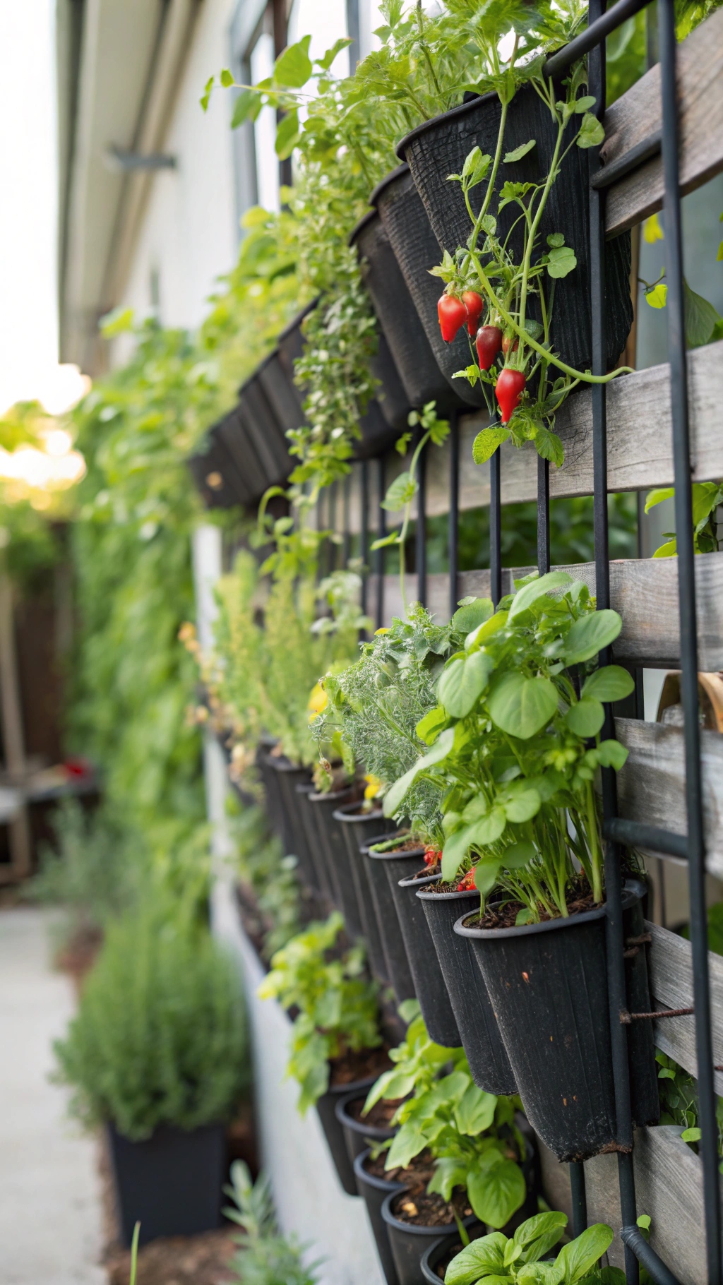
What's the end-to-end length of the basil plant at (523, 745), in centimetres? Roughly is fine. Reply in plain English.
Lengthwise, the basil plant at (523, 745) comes in at around 24 centimetres.
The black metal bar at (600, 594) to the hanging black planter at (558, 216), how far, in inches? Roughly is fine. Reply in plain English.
The Euclidean distance from the black metal bar at (600, 594) to the hanging black planter at (558, 216) measures 11 inches.
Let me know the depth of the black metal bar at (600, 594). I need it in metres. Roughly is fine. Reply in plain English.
The black metal bar at (600, 594) sits 0.92 metres from the camera.
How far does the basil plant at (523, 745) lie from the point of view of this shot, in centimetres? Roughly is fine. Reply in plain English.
In camera coordinates, the basil plant at (523, 745) has a depth of 89 centimetres.
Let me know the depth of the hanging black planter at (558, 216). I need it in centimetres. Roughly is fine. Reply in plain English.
The estimated depth of the hanging black planter at (558, 216) from the camera is 92 centimetres.
